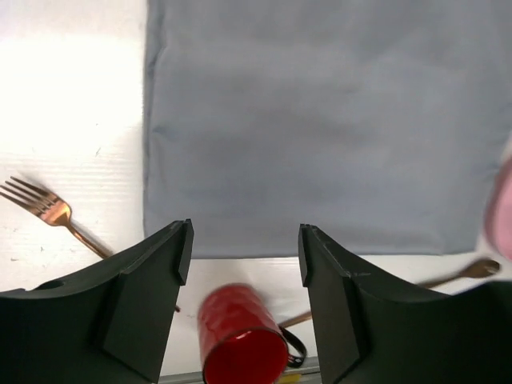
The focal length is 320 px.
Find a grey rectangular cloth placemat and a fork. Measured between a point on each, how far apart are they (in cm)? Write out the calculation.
Grey rectangular cloth placemat: at (353, 118), depth ~ 35.5 cm
Fork: at (34, 199), depth ~ 28.6 cm
Offset in the image plane ~ 32.7 cm
Depth offset = 35.5 - 28.6 = 6.9 cm
Distance = sqrt(offset in the image plane**2 + depth offset**2) = sqrt(32.7**2 + 6.9**2) = 33.4 cm
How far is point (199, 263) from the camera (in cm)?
35.5
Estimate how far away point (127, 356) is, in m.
0.09
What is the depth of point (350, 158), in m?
0.37
